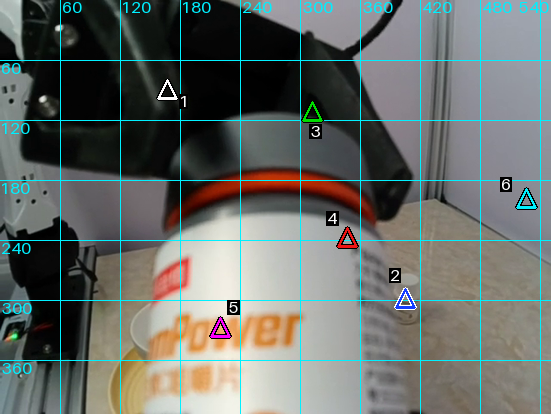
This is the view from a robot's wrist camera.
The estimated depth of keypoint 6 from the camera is 72.6 cm.
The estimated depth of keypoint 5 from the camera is 6.6 cm.
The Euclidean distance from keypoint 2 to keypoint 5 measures 50.3 cm.
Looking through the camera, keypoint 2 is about 52.8 cm away.
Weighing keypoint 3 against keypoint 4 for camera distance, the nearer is keypoint 4.
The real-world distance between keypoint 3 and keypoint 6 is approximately 72.8 cm.
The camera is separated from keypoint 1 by 8.3 cm.
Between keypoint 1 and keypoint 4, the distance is 4.4 cm.
